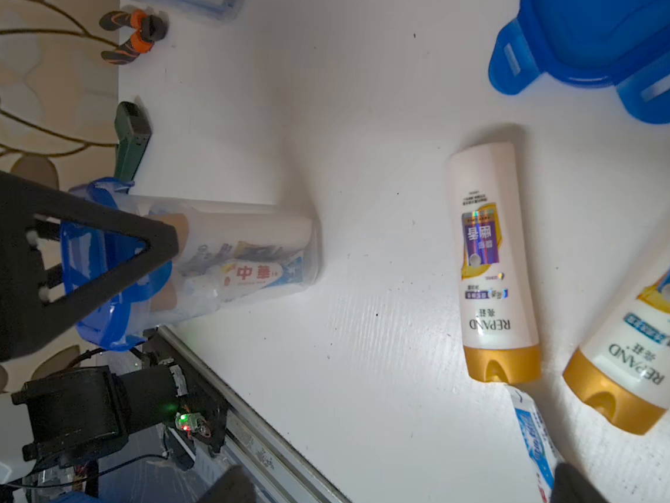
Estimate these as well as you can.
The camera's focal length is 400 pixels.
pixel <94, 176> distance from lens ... 0.69m.
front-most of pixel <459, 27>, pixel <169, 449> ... Pixel <459, 27>.
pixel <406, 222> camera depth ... 0.26m.
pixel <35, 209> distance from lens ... 0.20m.
